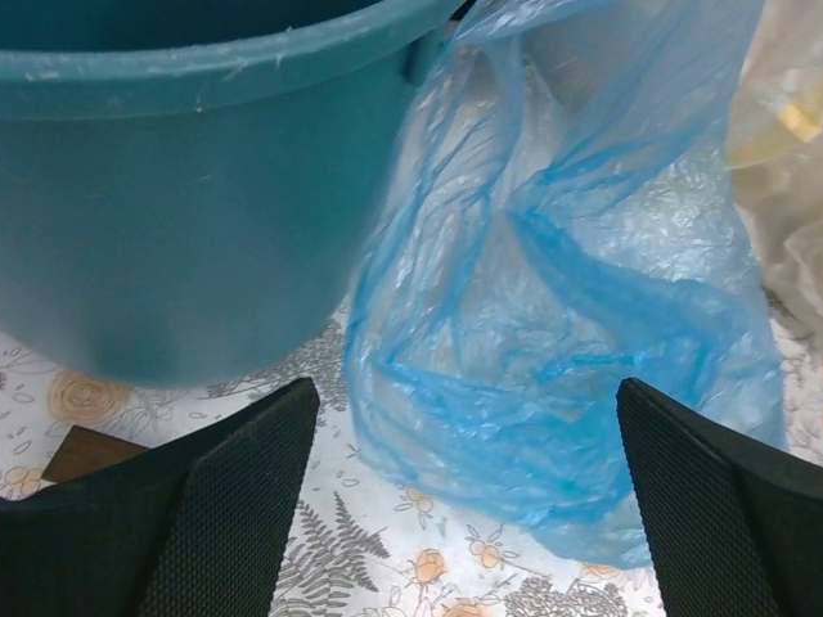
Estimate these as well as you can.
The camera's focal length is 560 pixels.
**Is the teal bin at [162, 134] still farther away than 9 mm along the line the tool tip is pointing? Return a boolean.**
true

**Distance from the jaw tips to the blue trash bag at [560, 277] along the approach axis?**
roughly 189 mm

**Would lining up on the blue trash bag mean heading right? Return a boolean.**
true

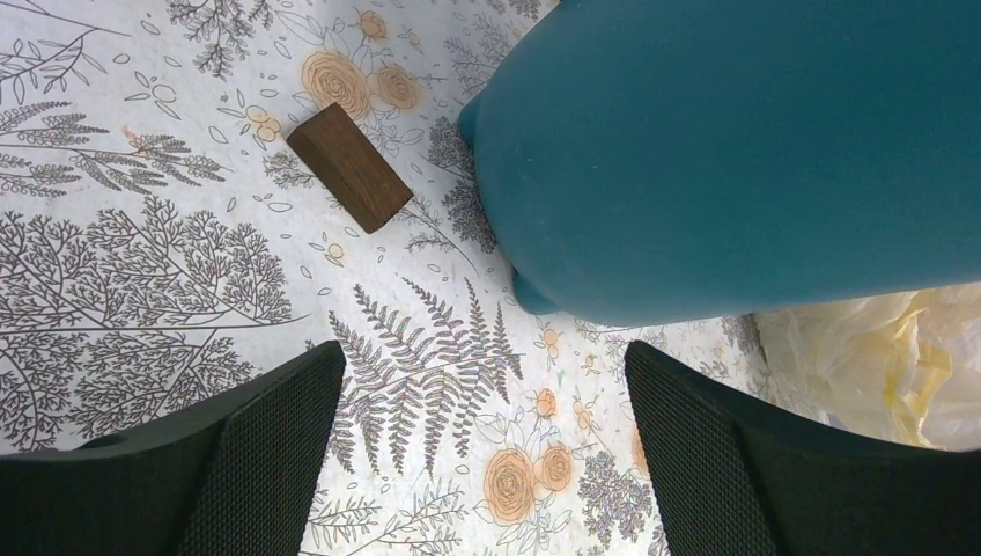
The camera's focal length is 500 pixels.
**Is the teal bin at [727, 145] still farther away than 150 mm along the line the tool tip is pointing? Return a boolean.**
false

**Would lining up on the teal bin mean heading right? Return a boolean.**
true

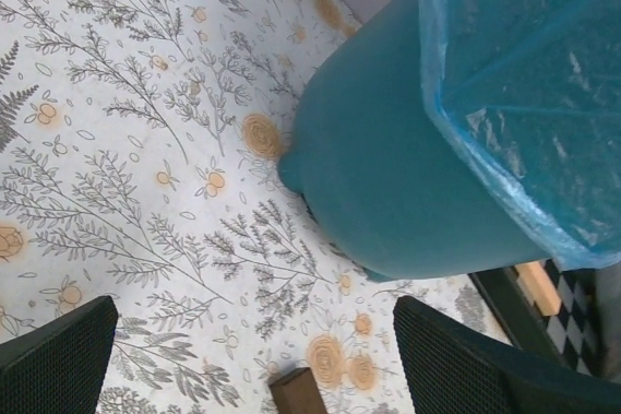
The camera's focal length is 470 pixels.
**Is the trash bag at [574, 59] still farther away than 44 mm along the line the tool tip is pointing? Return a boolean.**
true

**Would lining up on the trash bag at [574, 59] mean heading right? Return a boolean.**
true

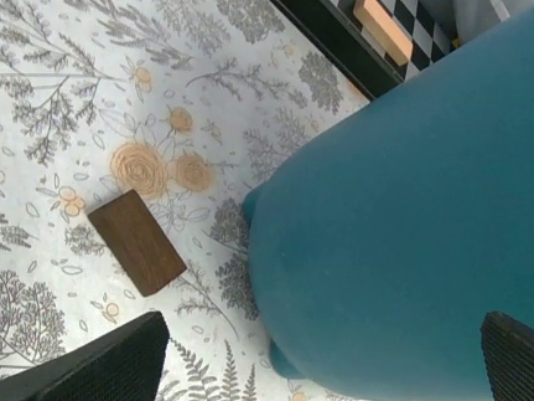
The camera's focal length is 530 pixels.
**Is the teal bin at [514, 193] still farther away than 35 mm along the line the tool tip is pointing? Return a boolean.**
true

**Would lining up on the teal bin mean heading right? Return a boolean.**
true

